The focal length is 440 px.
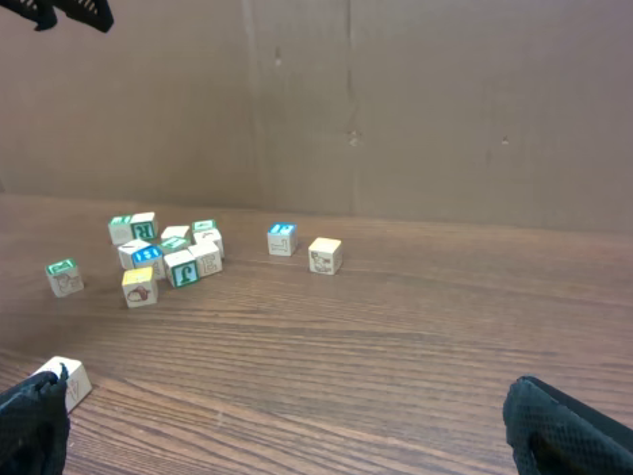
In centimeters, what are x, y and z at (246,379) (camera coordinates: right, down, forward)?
(-5.7, 11.7, 35.8)

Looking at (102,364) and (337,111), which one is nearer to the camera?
(102,364)

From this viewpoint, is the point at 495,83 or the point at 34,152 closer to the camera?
the point at 495,83

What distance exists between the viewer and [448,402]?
0.328 meters

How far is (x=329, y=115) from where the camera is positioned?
0.603 m

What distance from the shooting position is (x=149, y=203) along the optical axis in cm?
75.7

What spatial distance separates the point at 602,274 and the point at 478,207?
0.166 meters

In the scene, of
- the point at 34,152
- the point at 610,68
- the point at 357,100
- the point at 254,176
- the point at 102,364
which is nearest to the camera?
the point at 102,364

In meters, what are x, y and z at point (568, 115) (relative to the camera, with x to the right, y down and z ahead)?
(0.291, -0.141, 0.517)

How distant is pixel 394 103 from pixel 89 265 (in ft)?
1.464

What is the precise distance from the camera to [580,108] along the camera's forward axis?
0.510 metres

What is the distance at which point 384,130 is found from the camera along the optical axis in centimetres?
58.8

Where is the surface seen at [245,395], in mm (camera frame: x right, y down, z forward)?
(-56, 125, 343)

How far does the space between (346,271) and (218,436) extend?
0.246m

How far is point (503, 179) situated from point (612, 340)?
24.7cm

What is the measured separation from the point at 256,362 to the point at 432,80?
1.297 ft

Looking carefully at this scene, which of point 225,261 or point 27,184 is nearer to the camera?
point 225,261

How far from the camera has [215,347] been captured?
39.7cm

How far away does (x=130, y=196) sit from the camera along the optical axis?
31.05 inches

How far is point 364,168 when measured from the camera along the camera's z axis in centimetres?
61.8

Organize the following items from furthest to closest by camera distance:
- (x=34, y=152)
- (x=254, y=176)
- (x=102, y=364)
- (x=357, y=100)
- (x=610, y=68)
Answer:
1. (x=34, y=152)
2. (x=254, y=176)
3. (x=357, y=100)
4. (x=610, y=68)
5. (x=102, y=364)

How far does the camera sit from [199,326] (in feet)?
1.397

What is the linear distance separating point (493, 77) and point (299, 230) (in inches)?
12.07
